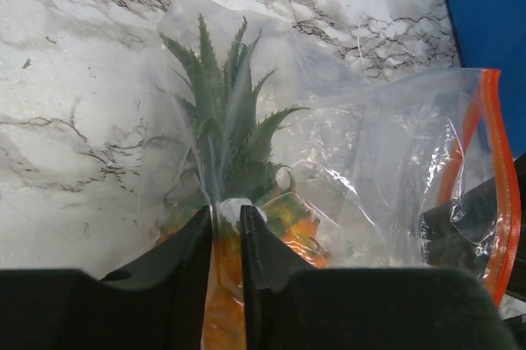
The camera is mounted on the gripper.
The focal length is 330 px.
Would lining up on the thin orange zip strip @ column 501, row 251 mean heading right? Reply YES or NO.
YES
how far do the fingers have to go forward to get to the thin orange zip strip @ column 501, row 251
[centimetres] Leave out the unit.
0.5
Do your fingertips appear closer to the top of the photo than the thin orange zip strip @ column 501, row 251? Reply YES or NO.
YES
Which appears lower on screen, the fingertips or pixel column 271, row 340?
pixel column 271, row 340
